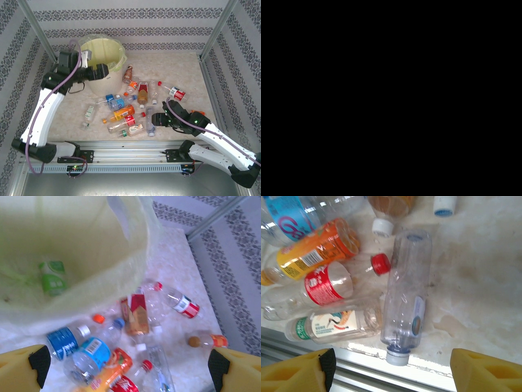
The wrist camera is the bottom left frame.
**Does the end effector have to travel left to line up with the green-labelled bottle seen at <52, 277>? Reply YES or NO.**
YES

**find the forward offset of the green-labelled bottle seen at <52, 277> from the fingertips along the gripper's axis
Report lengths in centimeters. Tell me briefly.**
About 28 cm.

